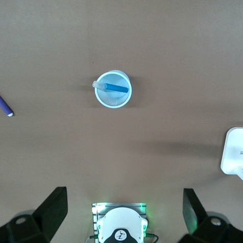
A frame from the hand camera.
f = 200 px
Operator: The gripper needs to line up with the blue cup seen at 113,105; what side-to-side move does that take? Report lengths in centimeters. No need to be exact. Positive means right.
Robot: -5
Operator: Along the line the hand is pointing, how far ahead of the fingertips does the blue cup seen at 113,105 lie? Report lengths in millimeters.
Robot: 362
